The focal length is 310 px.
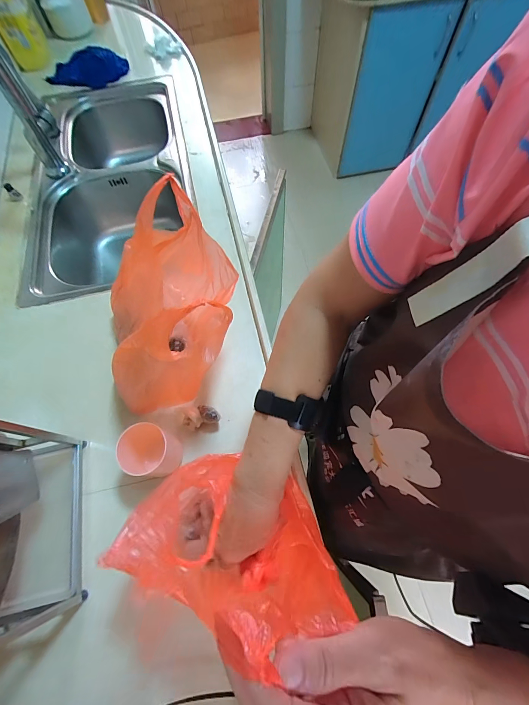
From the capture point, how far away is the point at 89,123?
0.845 metres

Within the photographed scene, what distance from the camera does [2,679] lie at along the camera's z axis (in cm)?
38.8

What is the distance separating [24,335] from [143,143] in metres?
0.707

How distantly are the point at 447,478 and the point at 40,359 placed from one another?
2.147 feet

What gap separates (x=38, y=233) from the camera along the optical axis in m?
0.678

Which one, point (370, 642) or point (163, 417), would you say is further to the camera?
point (163, 417)

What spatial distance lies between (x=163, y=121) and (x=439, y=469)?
3.595ft

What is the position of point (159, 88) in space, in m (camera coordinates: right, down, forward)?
(-0.286, -0.715, 0.835)

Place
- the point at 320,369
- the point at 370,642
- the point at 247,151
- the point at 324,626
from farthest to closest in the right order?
the point at 247,151
the point at 320,369
the point at 324,626
the point at 370,642

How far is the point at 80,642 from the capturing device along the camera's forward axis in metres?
0.413

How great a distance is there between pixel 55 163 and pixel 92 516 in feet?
2.532

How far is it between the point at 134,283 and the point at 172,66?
90.2 cm

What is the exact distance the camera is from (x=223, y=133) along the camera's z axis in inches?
68.50

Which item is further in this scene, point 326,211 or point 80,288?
point 326,211

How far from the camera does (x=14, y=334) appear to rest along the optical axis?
57.0cm

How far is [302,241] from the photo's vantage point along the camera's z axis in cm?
188.0

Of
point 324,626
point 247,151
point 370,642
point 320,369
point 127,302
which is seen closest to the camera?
point 370,642

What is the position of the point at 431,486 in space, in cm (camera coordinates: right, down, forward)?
(11.9, 9.5, 22.0)

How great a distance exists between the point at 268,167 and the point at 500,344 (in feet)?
6.453

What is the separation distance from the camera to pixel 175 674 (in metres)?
0.387

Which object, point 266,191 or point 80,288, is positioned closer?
point 80,288

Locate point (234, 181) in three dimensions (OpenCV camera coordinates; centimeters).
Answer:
(-16.6, -93.7, 168.5)

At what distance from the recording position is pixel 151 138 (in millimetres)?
928
